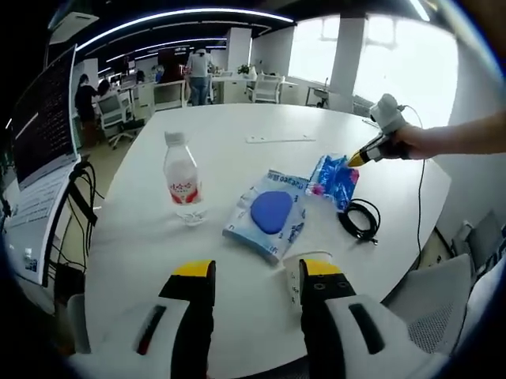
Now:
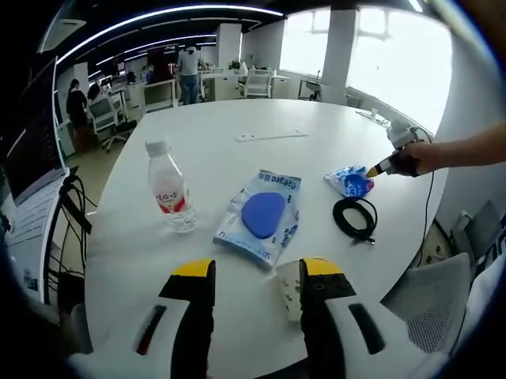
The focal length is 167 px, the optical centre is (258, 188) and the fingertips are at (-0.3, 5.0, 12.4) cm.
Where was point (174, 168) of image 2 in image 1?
[190, 159]
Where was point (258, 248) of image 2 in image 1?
[265, 242]
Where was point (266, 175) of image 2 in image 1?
[274, 175]
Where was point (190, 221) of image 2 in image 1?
[200, 214]
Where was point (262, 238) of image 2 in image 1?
[269, 234]
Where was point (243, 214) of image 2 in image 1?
[251, 210]
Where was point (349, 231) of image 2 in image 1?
[354, 231]
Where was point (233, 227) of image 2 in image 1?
[242, 221]
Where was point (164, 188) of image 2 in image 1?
[179, 178]
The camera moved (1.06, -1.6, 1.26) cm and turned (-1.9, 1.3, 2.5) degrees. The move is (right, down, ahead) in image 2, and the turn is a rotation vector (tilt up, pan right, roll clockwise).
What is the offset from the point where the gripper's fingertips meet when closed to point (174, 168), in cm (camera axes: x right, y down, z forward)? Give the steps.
Match in image 1: (190, 159)
Lens distortion: small
Corrected for the turn = (190, 159) rotated by (1.9, -1.3, -2.5) degrees = (184, 156)
Disparity in y = 156 - 168 = -12 px
Pixels from centre = 156 - 188 = -32 px
Depth = (focal length · move down - pixels from centre · move ahead) / disparity = (167 · (-1.6) - (-32) · 1.26) / (-12) = (-267.2 - (-40.32)) / (-12) = -226.88 / (-12) = 18.9 cm
Right of the camera ≈ -10.5 cm
Down from the camera ≈ -2.5 cm
From the fingertips = (right, down, depth) - fingertips = (-10.5, -2.5, 18.9) - (-0.3, 5.0, 12.4) = (-10.2, -7.5, 6.5) cm
Would the fingertips close on that exact spot? no
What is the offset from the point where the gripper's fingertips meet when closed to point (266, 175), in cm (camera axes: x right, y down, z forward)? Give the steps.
Match in image 1: (274, 175)
Lens distortion: small
Corrected for the turn = (274, 175) rotated by (1.9, -1.3, -2.5) degrees = (270, 169)
Disparity in y = 169 - 175 = -6 px, too small to triangulate
Depth by eye ≈ 38.1 cm
Right of the camera = (x - centre x) · depth / focal length = (266 - 258) · 38.1 / 167 = 1.8 cm
Down from the camera = (y - centre y) · depth / focal length = (175 - 188) · 38.1 / 167 = -3.0 cm
From the fingertips = (right, down, depth) - fingertips = (1.8, -3.0, 38.1) - (-0.3, 5.0, 12.4) = (2.1, -8.0, 25.7) cm
Would the fingertips close on that exact spot? no
